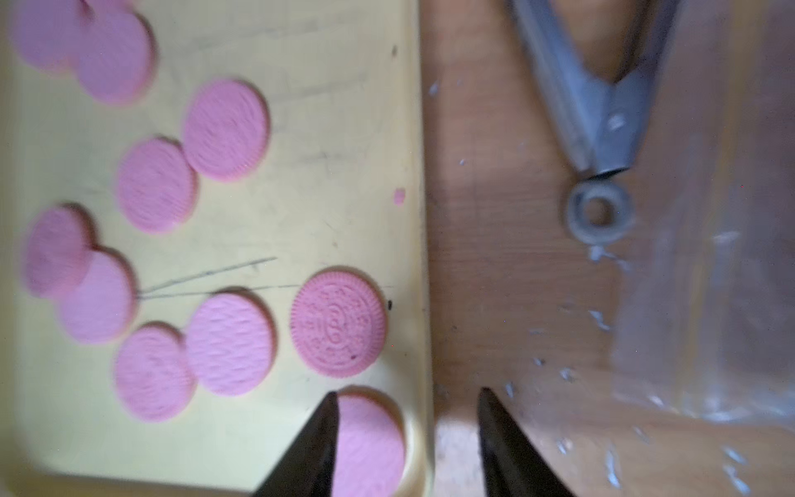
How far does the round pink cookie at column 338, row 319 sit from the pale yellow plastic tray at column 329, row 57 in mm? Just the number.
108

Guess how far the round pink cookie at column 338, row 319 is from the lens. In mm, please. Just the number.
119

width of the round pink cookie at column 338, row 319 in mm? Just the number.
43

Find the depth of the pale yellow plastic tray. In mm, please. Just the number.
123

